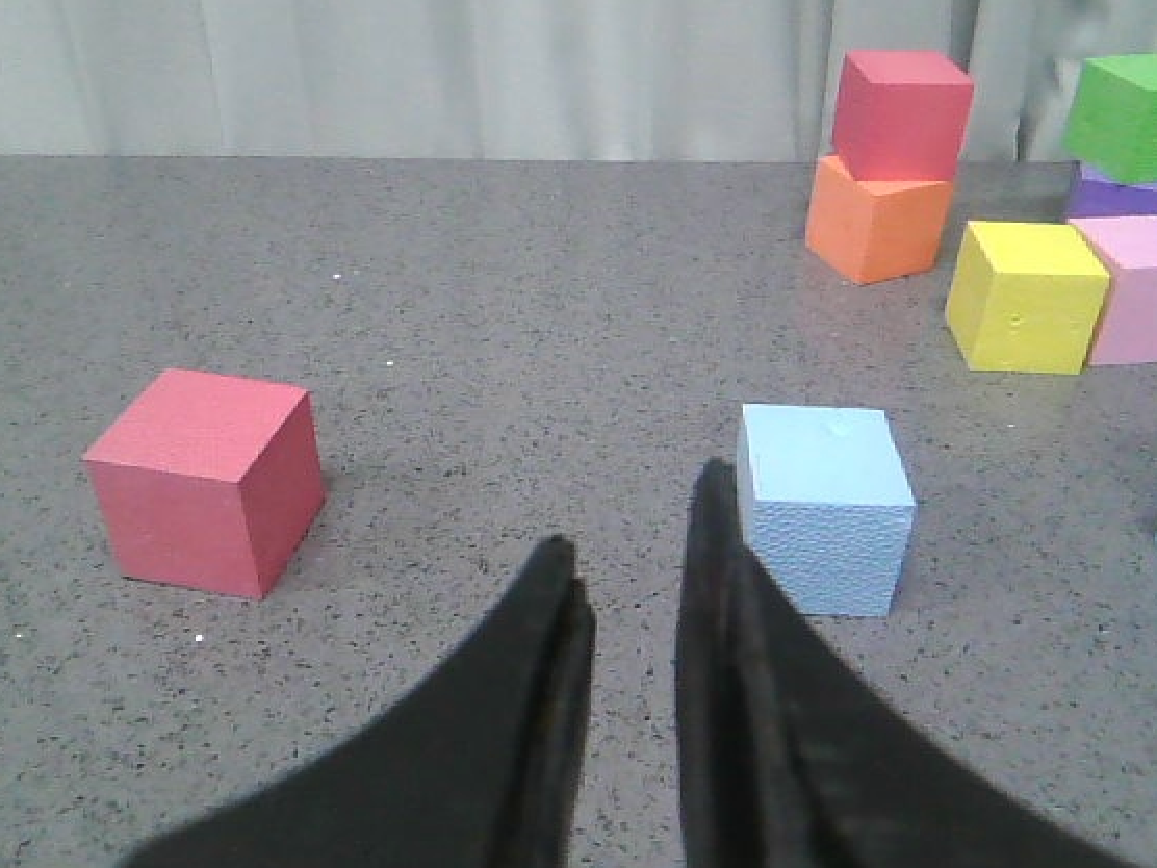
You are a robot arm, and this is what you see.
which direction in depth does the purple cube at (x=1095, y=196) travel to get to the pink cube at (x=207, y=467): farther from the camera or closer to it?
closer
Which way, left or right, should the purple cube at (x=1095, y=196) be dragged across the image to reach the pink cube at (x=207, y=467)?
left
As seen in the frame, should the pink cube at (x=207, y=467) be carried up or down to reach the purple cube at (x=1095, y=196)?
up
Is the width of the pink cube at (x=207, y=467) smaller than 1.6 inches? Reply YES or NO.
NO
